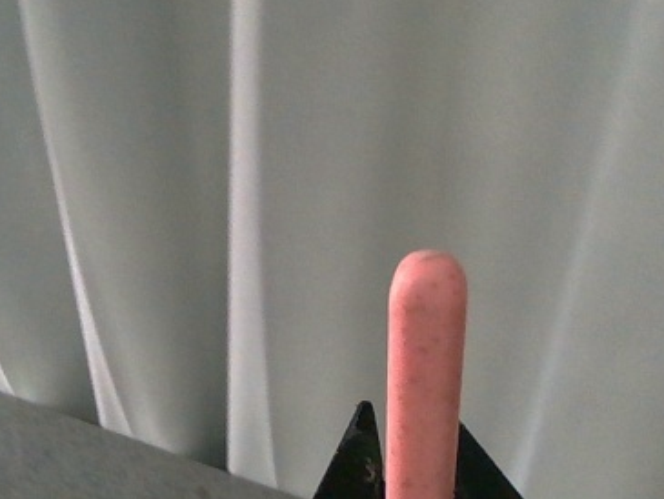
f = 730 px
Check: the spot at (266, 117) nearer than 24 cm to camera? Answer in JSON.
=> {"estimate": false}
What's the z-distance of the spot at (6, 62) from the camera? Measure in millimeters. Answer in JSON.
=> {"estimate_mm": 469}
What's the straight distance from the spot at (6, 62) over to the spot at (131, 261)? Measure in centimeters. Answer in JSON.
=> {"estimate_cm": 15.2}
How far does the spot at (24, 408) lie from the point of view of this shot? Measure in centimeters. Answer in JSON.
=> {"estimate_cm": 62.2}
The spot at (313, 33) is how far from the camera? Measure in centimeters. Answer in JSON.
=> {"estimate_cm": 34.8}
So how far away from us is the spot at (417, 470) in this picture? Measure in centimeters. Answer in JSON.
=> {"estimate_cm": 7.5}
